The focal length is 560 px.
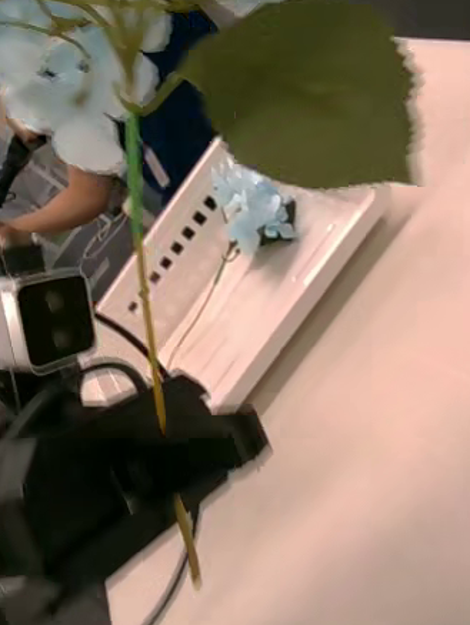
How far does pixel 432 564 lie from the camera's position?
35.7cm

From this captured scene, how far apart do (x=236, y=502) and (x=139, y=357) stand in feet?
0.970

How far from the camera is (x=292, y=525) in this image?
463mm

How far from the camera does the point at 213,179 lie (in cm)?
75.6

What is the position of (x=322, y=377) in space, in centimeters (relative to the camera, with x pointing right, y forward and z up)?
(8.3, 53.4, -6.3)

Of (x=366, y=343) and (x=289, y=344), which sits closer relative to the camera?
(x=366, y=343)

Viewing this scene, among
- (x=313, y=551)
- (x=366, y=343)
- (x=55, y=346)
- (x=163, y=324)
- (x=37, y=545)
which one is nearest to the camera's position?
(x=37, y=545)

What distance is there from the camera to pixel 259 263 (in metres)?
0.718

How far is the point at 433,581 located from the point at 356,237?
32.7cm

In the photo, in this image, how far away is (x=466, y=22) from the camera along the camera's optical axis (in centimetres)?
214.3

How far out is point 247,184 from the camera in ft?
2.341

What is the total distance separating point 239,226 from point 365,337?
0.840 feet

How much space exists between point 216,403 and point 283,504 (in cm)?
13.1

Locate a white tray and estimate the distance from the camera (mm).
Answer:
(270, 276), 681 mm

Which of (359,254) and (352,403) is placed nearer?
(352,403)

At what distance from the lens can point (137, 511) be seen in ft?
0.768

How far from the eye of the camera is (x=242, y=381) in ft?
1.849

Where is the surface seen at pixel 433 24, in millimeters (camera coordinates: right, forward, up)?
(806, 2316, 1166)
